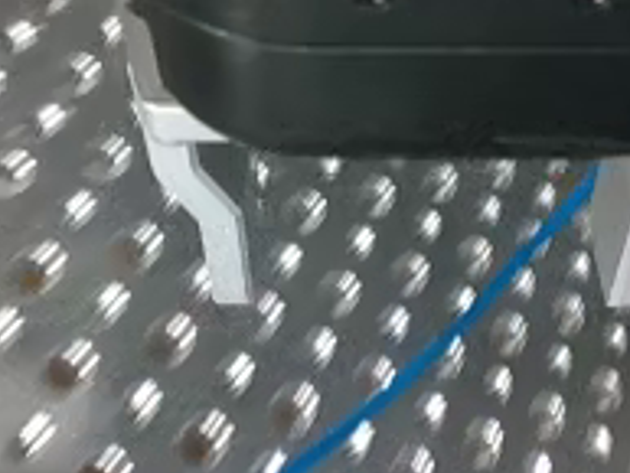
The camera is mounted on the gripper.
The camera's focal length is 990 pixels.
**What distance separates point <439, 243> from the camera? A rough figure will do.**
Roughly 9 inches.

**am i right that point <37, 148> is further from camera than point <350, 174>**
No.

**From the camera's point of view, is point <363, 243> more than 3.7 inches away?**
Yes.

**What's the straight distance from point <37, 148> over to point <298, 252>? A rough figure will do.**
Roughly 2 inches.

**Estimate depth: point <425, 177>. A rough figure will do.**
Roughly 9 inches.

